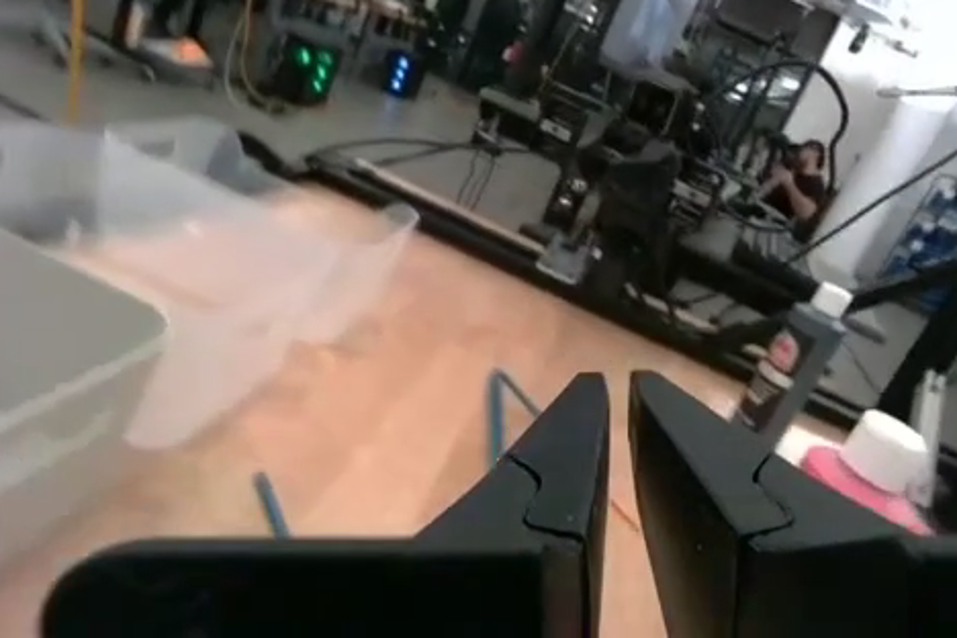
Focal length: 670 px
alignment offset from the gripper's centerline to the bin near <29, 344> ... Left 23.6 centimeters, down 6.9 centimeters.
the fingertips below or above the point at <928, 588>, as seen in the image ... Above.
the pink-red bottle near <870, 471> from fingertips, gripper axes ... Right 11.7 centimeters, down 10.8 centimeters, forward 12.6 centimeters.
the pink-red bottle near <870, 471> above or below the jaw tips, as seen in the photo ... Below.
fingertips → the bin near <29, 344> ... 29.3 centimeters.
